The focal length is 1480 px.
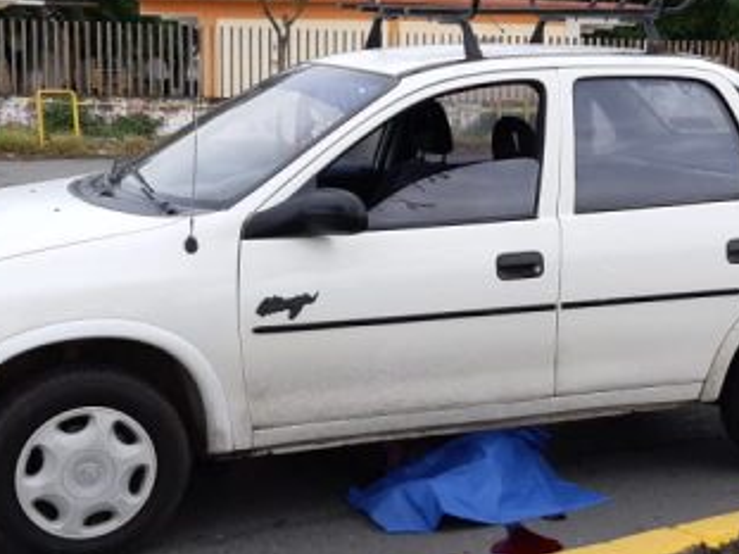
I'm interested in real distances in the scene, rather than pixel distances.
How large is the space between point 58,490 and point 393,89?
1837 millimetres

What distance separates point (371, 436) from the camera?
17.3 feet

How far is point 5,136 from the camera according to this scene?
25.5 m

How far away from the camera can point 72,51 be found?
27.6 meters

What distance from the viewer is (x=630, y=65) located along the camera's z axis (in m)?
5.72

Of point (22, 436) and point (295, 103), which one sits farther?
point (295, 103)

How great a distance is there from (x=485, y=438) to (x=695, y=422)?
1.56 m

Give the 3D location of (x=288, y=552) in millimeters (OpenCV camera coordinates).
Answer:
(-277, 958, 5180)

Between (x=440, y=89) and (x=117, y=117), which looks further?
(x=117, y=117)

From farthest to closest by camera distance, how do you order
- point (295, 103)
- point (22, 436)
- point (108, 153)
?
point (108, 153)
point (295, 103)
point (22, 436)

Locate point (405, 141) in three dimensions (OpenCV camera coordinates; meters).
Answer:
(0.13, -0.50, 5.48)

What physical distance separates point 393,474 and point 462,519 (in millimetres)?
371

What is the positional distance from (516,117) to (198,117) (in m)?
1.26

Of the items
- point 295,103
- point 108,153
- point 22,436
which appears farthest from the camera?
point 108,153

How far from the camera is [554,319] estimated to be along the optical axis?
5345 millimetres

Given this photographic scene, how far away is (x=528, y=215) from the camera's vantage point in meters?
5.36

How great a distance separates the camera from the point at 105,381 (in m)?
4.84

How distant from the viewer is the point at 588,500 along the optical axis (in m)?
5.62

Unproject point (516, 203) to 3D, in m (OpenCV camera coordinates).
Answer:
(0.54, -0.27, 5.37)

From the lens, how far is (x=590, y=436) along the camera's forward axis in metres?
6.56

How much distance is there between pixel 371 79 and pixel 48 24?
23.2m

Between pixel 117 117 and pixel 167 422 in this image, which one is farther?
pixel 117 117

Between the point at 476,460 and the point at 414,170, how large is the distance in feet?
3.68
